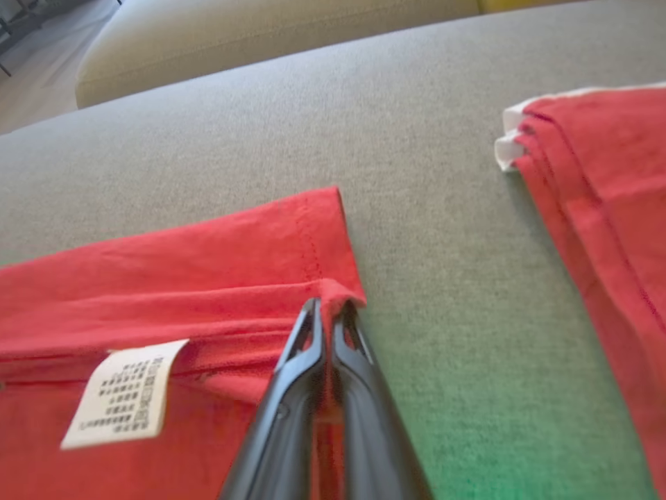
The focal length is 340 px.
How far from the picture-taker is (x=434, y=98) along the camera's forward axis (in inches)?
7.20

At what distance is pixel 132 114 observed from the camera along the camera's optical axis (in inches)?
10.31

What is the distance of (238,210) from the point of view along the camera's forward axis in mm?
161

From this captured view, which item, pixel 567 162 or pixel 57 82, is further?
pixel 57 82

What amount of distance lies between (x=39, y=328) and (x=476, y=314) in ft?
0.530

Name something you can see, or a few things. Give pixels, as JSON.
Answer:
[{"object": "label", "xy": [124, 392]}]

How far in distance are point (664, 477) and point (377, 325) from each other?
0.079 m

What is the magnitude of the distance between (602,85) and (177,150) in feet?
0.741

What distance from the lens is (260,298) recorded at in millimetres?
118

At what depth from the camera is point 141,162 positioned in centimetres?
20.9

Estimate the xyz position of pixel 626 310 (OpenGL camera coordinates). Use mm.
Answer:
(69, -14, -80)

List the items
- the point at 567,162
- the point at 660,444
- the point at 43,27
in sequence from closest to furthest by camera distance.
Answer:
the point at 660,444
the point at 567,162
the point at 43,27

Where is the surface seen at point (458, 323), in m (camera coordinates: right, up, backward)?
(0.041, -0.024, -0.110)

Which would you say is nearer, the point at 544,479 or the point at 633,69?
the point at 544,479

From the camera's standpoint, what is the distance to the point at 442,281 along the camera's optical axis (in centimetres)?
12.0

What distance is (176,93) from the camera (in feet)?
0.882

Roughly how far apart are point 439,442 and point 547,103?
120mm

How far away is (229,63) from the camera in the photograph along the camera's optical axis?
0.432 metres
